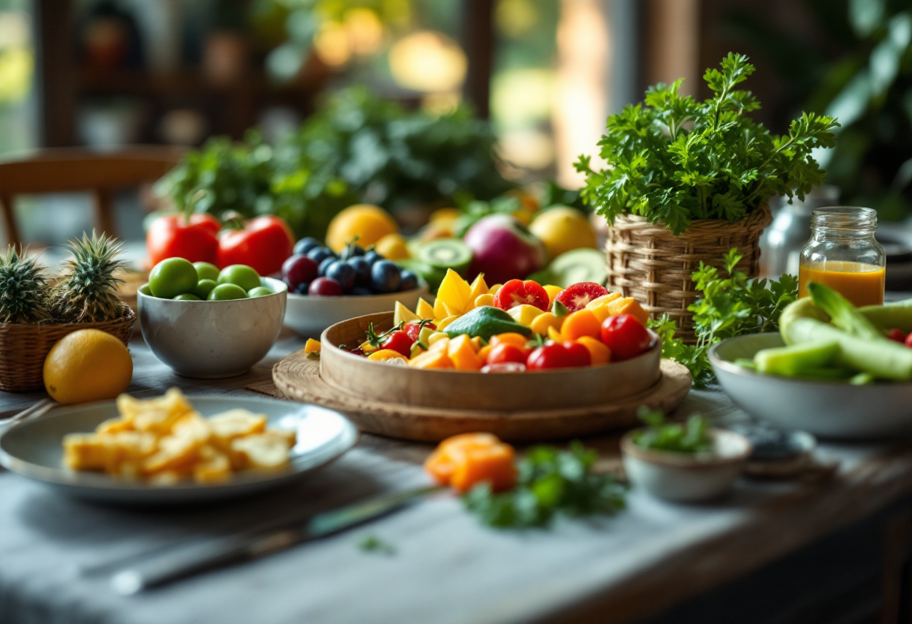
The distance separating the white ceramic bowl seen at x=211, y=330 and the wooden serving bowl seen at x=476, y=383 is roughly 278 mm.
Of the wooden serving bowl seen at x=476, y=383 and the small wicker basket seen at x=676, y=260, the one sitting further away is the small wicker basket.
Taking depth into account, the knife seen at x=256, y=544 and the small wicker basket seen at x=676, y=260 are 512 mm apart.
